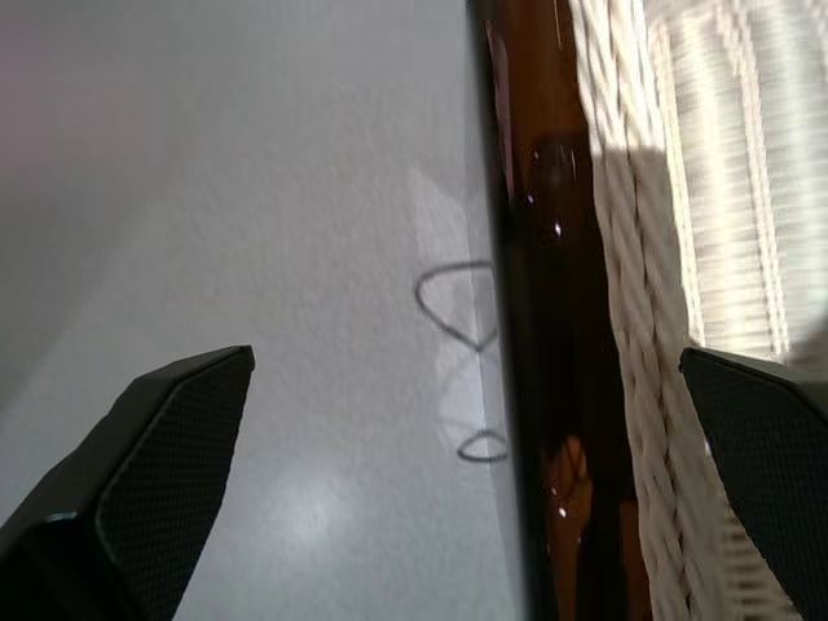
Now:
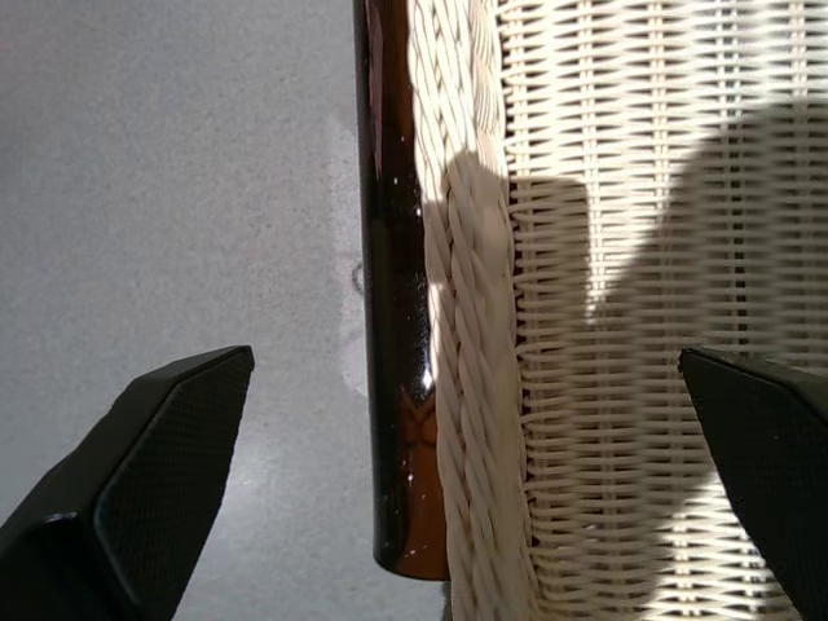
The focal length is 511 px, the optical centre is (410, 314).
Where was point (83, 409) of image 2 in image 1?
hidden
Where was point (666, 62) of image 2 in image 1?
out of view
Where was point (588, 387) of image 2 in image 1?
hidden
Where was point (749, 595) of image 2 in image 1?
out of view
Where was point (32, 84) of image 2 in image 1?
[134, 162]
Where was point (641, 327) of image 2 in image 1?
out of view
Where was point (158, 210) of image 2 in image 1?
[249, 272]
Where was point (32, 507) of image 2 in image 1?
on the gripper
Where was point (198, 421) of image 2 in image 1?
on the gripper
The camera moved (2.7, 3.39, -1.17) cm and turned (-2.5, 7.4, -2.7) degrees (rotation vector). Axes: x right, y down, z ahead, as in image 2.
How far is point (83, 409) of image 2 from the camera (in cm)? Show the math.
Same point in image 1: hidden, so can't triangulate
Depth ≈ 60.1 cm
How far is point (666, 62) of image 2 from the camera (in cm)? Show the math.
Same point in image 1: out of view, so can't triangulate
Depth ≈ 18.0 cm
